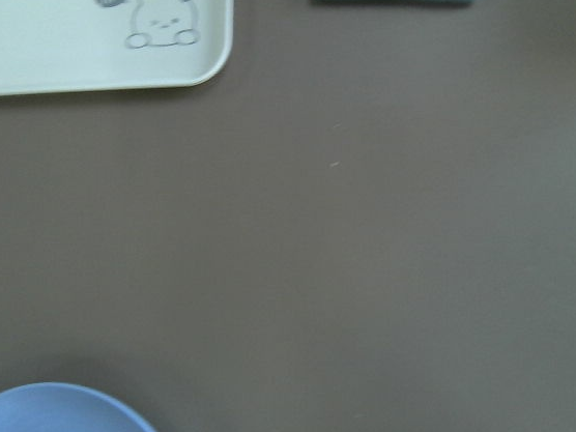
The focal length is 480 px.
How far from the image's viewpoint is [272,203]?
370mm

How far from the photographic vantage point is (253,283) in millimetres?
370

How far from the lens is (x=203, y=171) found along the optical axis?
0.38 meters

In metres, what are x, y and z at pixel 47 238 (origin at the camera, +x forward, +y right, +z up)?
(0.392, -0.199, -0.019)

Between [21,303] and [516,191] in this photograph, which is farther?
[21,303]

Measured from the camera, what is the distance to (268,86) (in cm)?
37.3

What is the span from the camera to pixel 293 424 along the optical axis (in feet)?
1.18

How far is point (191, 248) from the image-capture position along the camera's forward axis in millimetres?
377

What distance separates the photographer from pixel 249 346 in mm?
368

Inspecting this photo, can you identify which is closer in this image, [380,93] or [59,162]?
[380,93]

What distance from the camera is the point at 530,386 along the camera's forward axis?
1.117ft

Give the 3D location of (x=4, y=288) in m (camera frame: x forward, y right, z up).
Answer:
(0.395, -0.238, -0.061)

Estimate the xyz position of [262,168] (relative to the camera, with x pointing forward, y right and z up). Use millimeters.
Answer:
(372, -20, 37)

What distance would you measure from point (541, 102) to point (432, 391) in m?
0.22

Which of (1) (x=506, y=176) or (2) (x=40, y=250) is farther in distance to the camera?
(2) (x=40, y=250)

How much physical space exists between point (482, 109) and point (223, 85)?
0.20 metres

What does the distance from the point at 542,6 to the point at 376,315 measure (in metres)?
0.25

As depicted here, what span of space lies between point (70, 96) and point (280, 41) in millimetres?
178

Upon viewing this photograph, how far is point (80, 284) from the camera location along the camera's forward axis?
0.39m

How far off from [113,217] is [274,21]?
201mm

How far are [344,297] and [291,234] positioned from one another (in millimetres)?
62
